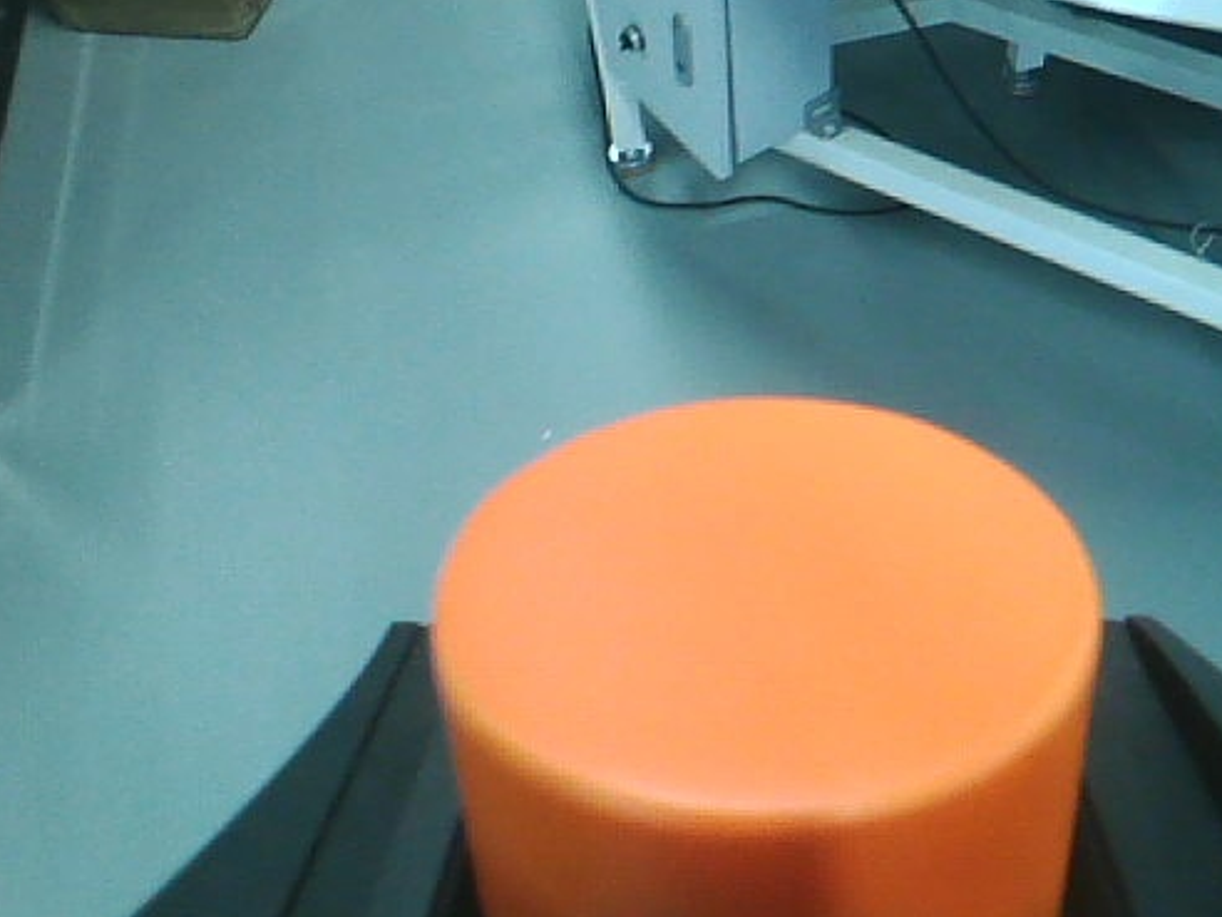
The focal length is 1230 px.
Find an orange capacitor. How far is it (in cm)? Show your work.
Position in the image: (766, 697)
Opposite edges: (445, 708), (1091, 708)
Apparent size = 1091 − 445 = 646 px
Physical size ≈ 4.1 cm
Depth = focal length × physical size ÷ apparent size = 1230 × 4.1 ÷ 646 = 7.8 cm
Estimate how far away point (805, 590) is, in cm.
8.1
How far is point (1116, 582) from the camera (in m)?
1.205
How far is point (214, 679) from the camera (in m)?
1.168
